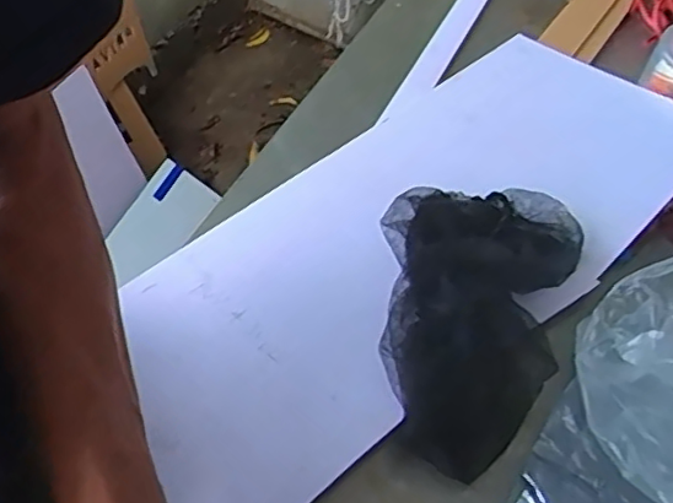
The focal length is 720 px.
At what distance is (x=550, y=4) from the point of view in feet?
2.636

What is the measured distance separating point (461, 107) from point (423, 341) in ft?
0.964

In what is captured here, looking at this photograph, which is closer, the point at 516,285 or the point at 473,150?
the point at 516,285

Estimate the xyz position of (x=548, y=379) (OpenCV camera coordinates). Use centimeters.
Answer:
(13.2, 8.0, 46.6)

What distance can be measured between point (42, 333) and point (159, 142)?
4.299 feet

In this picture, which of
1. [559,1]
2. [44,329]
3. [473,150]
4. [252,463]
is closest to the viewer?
[44,329]

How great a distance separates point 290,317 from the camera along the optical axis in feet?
1.601

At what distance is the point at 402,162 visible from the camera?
0.617 meters

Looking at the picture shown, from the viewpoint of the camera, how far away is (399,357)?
45.4 centimetres

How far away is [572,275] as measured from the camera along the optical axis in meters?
0.536

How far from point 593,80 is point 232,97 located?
4.042 feet

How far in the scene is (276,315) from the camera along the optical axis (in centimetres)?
49.0

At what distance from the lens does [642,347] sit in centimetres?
41.7

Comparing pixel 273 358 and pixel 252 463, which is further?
pixel 273 358

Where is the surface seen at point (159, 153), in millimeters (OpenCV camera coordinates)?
(-396, -217, 1558)

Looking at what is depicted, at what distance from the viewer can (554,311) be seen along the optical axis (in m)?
0.529

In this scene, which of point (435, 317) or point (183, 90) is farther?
point (183, 90)

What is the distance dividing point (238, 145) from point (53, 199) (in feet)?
4.663

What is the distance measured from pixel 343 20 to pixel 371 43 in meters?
1.001

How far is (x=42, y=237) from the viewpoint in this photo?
31.5cm

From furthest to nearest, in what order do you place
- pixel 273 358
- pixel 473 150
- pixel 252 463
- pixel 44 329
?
pixel 473 150 > pixel 273 358 > pixel 252 463 > pixel 44 329

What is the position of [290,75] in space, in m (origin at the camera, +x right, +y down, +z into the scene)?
(-0.124, -0.468, 1.878)

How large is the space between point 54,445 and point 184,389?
0.152 meters
